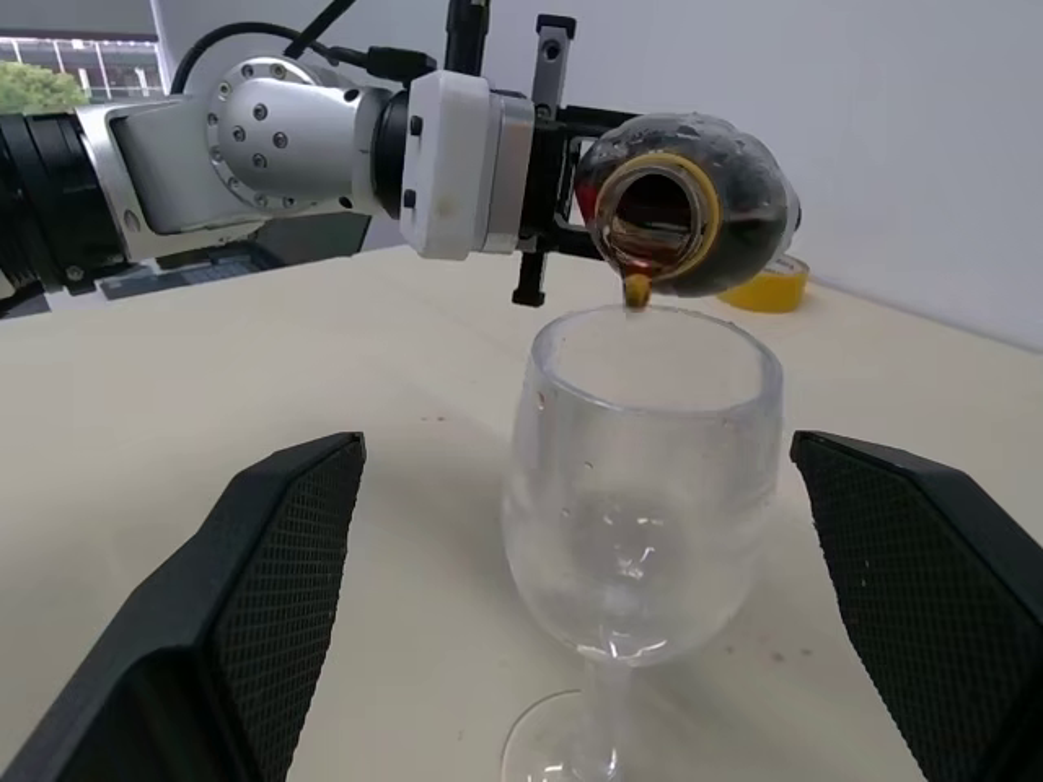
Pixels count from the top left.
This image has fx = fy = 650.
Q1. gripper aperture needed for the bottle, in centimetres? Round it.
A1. The bottle: about 5 centimetres.

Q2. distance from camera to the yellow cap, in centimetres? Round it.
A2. Roughly 62 centimetres from the viewpoint.

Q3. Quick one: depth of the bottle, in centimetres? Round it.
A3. About 17 centimetres from the camera.

